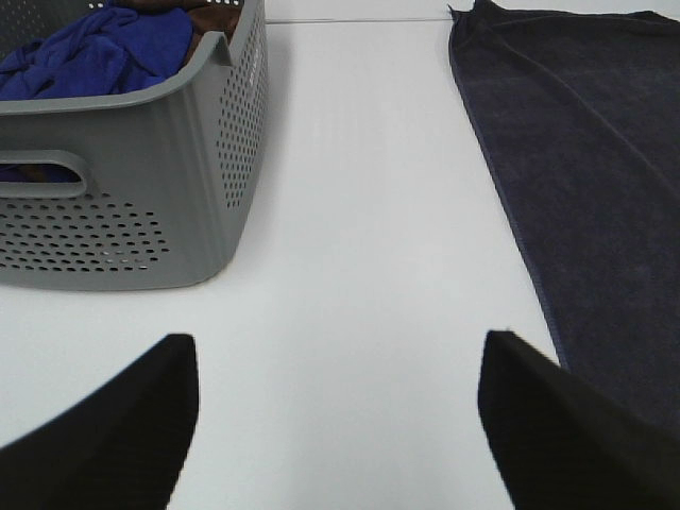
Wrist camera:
Say whether the arm needs to shift left or right to align with the grey perforated basket at column 169, row 192.
Answer:
Left, no doubt.
how far forward along the tool axis is the grey perforated basket at column 169, row 192 relative to the finger tips
Answer:
Something like 22.0 centimetres.
